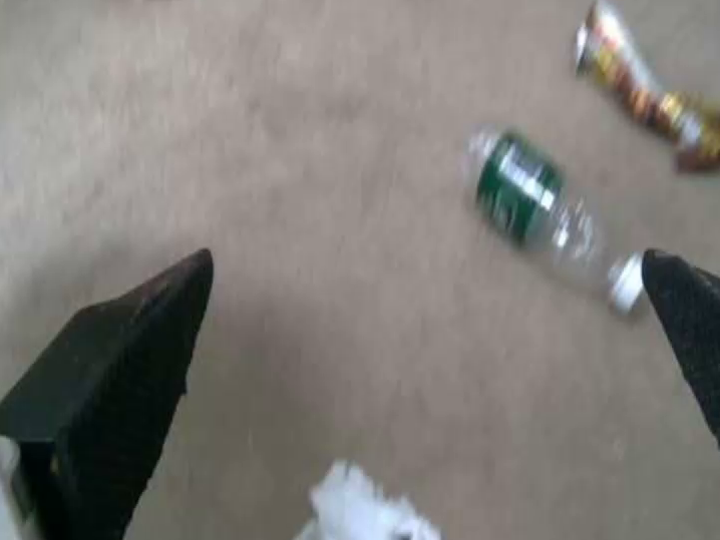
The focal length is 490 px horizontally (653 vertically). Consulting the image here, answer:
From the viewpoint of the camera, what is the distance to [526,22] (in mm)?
583

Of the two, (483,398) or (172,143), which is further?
(172,143)

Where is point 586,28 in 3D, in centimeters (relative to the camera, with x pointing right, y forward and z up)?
(25.5, 53.8, 20.5)

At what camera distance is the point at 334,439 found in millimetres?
340

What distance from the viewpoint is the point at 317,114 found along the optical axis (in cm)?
51.9

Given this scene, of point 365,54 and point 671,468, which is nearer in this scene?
point 671,468

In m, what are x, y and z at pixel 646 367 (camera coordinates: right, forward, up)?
(0.208, 0.347, -0.053)

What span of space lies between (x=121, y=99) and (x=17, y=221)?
0.482 ft

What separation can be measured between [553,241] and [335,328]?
0.600ft

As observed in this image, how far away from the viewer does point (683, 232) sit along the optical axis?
40.5cm

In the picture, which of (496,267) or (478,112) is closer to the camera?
(496,267)

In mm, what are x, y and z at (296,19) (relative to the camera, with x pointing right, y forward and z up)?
(-80, 616, 236)

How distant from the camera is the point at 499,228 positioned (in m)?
0.411

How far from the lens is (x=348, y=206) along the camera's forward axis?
1.475ft

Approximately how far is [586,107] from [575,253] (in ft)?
0.544

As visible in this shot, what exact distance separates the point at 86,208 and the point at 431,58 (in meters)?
0.375

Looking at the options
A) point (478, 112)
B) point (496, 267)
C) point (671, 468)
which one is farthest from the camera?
point (478, 112)

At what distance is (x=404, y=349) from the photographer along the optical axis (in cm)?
37.1

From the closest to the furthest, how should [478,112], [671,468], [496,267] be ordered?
[671,468]
[496,267]
[478,112]

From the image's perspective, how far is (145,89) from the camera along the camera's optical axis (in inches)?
22.00

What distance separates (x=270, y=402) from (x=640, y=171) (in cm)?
36.7

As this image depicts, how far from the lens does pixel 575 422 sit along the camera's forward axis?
33.2 centimetres

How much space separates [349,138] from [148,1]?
13.99 inches
